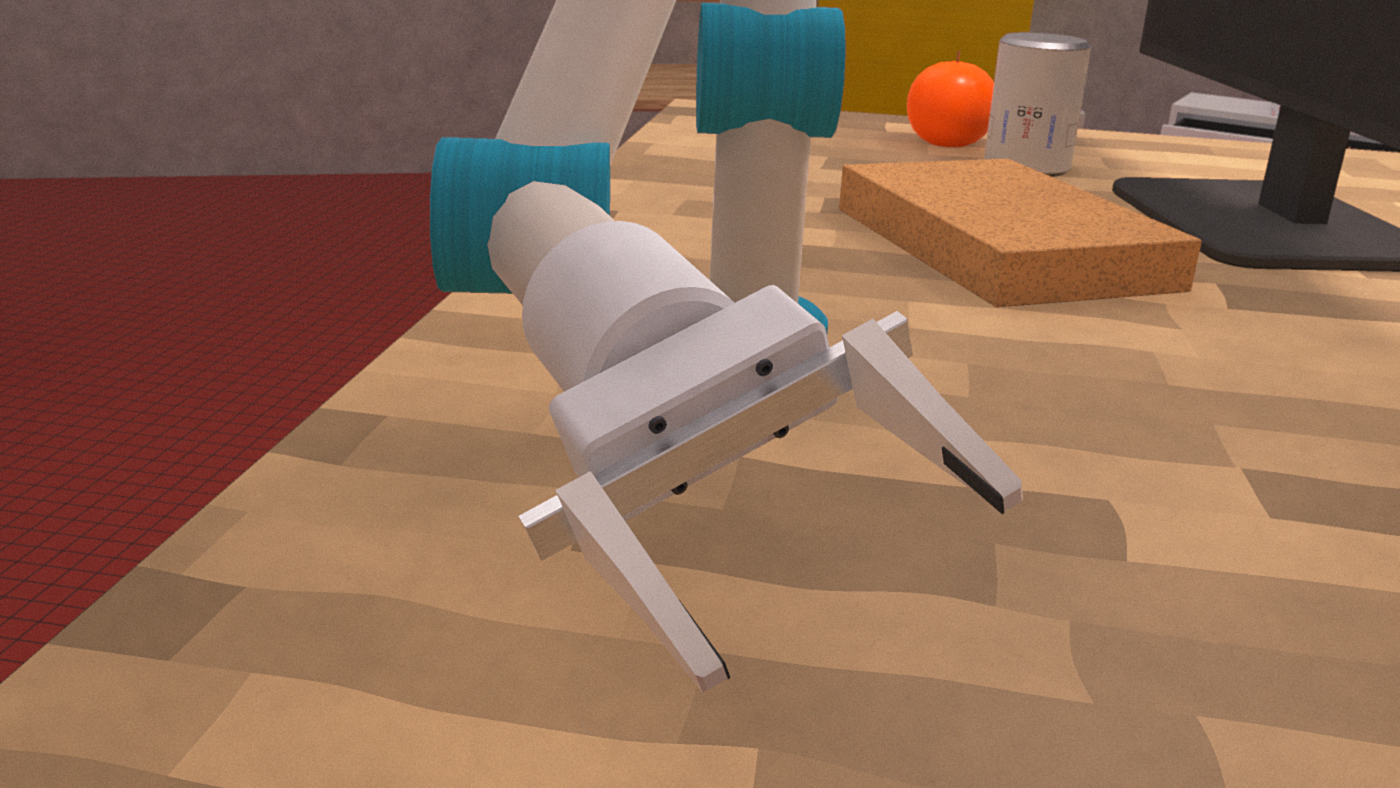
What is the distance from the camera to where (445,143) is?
44.2cm

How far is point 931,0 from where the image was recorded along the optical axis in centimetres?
334.4

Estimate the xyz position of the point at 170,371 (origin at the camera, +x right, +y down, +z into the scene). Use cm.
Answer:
(-96.3, -4.1, 223.8)

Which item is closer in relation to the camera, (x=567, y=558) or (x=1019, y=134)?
(x=567, y=558)

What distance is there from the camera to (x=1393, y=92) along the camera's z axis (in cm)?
76.8

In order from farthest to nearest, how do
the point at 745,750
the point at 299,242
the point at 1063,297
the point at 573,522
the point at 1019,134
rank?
the point at 299,242, the point at 1019,134, the point at 1063,297, the point at 745,750, the point at 573,522

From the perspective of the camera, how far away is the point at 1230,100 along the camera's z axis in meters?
2.606

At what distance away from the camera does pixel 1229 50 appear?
0.971 metres

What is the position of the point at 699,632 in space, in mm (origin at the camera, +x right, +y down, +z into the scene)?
(0, 55, 284)

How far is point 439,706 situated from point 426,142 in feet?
11.368

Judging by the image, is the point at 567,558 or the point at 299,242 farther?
the point at 299,242

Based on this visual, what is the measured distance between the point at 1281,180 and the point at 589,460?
2.508 ft

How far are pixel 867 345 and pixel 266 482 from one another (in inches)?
10.72

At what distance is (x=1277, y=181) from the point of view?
3.012 feet

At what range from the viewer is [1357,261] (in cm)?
82.1

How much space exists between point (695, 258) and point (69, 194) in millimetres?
3057

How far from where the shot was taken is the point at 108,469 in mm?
1884
